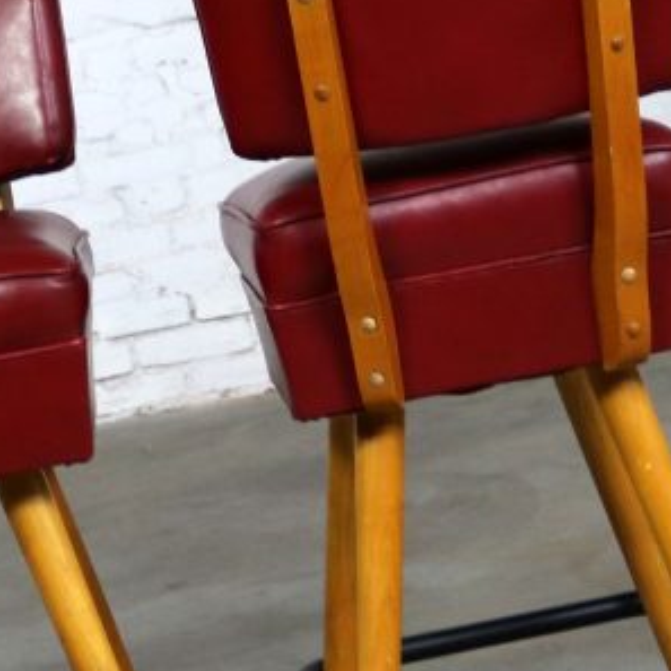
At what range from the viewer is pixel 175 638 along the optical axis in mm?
3282

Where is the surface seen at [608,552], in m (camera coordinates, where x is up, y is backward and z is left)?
(-0.31, -3.36, -0.39)

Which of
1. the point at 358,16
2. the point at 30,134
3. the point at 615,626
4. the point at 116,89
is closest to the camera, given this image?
the point at 358,16

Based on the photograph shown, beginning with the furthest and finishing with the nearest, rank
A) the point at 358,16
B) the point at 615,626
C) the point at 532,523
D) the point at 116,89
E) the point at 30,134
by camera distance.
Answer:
the point at 116,89, the point at 532,523, the point at 615,626, the point at 30,134, the point at 358,16

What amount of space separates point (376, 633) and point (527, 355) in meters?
0.30

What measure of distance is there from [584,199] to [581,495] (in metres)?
1.59

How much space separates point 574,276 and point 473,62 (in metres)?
0.22

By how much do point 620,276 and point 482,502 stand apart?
165 cm

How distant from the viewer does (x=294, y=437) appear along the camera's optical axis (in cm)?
452

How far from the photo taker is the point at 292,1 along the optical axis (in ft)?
6.64

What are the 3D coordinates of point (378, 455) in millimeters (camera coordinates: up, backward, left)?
(-113, -2227, -41)

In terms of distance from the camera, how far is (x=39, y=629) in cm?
345

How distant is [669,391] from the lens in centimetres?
434

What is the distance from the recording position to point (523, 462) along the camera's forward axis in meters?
3.99

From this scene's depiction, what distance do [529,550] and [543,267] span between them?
4.36 feet

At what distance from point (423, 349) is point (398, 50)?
28cm

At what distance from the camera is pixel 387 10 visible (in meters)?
2.07

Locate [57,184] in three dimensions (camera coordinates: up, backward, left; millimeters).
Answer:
(320, -4961, 586)

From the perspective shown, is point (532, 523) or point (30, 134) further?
point (532, 523)

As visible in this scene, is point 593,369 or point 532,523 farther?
point 532,523

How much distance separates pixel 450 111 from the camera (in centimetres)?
210

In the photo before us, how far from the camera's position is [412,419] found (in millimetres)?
4495

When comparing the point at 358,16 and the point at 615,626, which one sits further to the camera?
the point at 615,626
